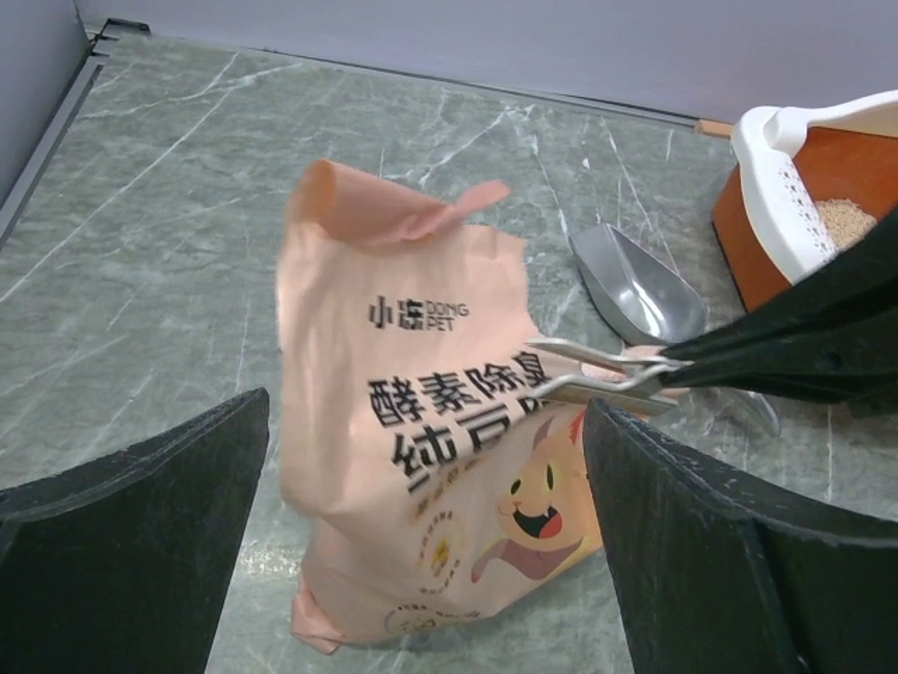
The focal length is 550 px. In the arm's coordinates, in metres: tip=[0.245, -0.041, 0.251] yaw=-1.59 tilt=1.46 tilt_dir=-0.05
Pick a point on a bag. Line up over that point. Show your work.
Bag: pixel (441, 483)
Going straight down, the gripper lands at: (394, 481)
Offset right in the image ~ 0.022 m
Offset up in the image ~ 0.007 m
Image right, in the arm's axes = (cos(yaw), sin(yaw)) = (cos(-1.59), sin(-1.59)) = (-0.019, -1.000)
Image up, in the arm's axes = (-sin(yaw), cos(yaw)) = (1.000, -0.019)
Move = offset right * image right + offset up * image up = 0.022 * (-0.019, -1.000) + 0.007 * (1.000, -0.019) = (0.007, -0.022) m
New position = tip + move = (0.245, -0.041) + (0.007, -0.022) = (0.252, -0.063) m
Length of the move = sqrt(0.007**2 + (-0.022)**2) = 0.023 m
Lined up to begin with (within 0.02 m)? 0.023 >= 0.02, so no
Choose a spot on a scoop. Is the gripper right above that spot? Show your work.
Scoop: pixel (640, 298)
Going straight down, the gripper lands at: (394, 481)
Offset right in the image ~ 0.236 m
Offset up in the image ~ 0.246 m
Image right, in the arm's axes = (cos(yaw), sin(yaw)) = (cos(-1.59), sin(-1.59)) = (-0.019, -1.000)
Image up, in the arm's axes = (-sin(yaw), cos(yaw)) = (1.000, -0.019)
Move = offset right * image right + offset up * image up = 0.236 * (-0.019, -1.000) + 0.246 * (1.000, -0.019) = (0.242, -0.241) m
New position = tip + move = (0.245, -0.041) + (0.242, -0.241) = (0.487, -0.282) m
Length of the move = sqrt(0.242**2 + (-0.241)**2) = 0.342 m
Lined up (within 0.02 m)? 0.342 >= 0.02, so no
